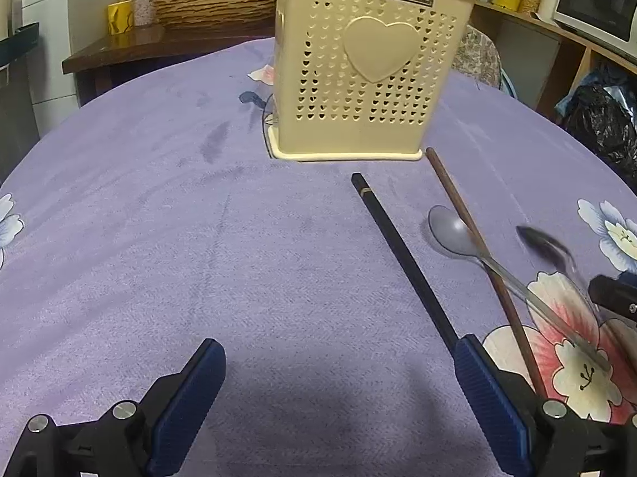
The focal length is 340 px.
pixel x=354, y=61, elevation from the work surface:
8.2 centimetres
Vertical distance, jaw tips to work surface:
2.6 centimetres
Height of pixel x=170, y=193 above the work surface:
0.0 centimetres
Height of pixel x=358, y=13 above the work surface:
11.8 centimetres
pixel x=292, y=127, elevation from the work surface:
2.6 centimetres
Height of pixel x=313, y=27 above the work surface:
10.5 centimetres
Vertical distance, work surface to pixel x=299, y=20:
10.9 centimetres
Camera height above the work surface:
14.3 centimetres
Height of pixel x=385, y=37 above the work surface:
10.3 centimetres
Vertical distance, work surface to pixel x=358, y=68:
7.7 centimetres
